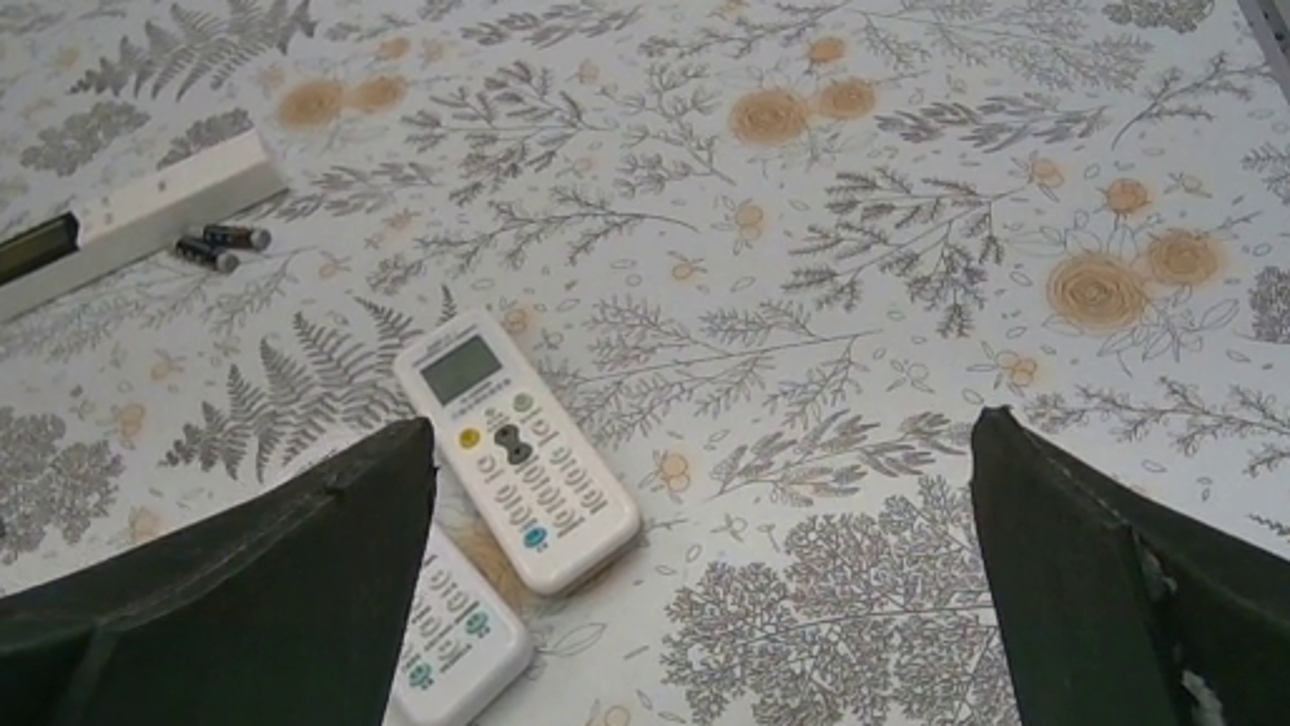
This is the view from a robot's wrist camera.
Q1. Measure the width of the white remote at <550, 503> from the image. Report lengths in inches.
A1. 1.8 in

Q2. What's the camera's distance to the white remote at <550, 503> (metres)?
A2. 0.369 m

